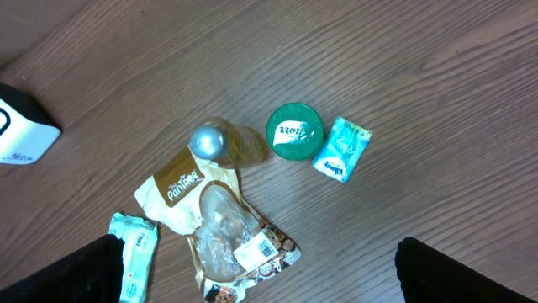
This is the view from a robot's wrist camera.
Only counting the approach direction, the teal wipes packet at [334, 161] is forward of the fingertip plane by 24 centimeters.
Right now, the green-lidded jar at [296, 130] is 21 centimeters from the gripper tips.
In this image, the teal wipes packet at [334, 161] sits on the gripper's right.
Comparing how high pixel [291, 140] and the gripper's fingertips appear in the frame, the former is higher.
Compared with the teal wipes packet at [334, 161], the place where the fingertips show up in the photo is lower.
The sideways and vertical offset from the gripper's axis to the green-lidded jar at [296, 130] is 3 centimeters right and 3 centimeters down.
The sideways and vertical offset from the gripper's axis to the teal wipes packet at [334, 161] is 9 centimeters right and 9 centimeters down.
